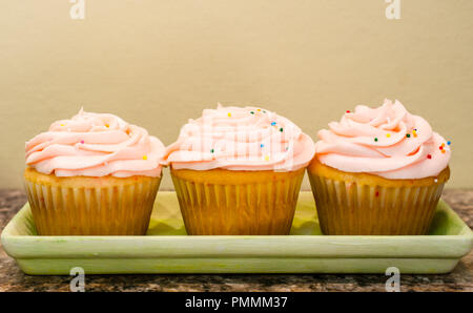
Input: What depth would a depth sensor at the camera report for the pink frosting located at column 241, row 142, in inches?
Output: about 17 inches
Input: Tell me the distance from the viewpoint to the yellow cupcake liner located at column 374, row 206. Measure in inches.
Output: about 17 inches
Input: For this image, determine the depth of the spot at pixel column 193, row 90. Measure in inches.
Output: about 22 inches
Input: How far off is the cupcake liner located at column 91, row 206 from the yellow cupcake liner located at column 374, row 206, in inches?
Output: about 5 inches
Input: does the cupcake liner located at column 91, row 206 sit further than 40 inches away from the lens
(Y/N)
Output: N
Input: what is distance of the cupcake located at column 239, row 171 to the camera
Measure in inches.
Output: about 16 inches
